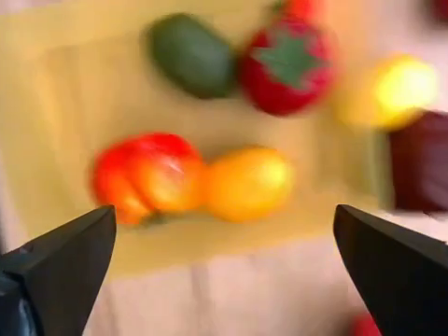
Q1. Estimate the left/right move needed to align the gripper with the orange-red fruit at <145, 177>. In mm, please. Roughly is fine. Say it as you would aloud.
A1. Forty-six millimetres to the left.

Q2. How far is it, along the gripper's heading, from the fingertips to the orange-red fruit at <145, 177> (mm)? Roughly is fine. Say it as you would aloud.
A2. Ninety-one millimetres.

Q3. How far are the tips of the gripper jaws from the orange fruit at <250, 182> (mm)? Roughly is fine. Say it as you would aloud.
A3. One hundred seventeen millimetres.

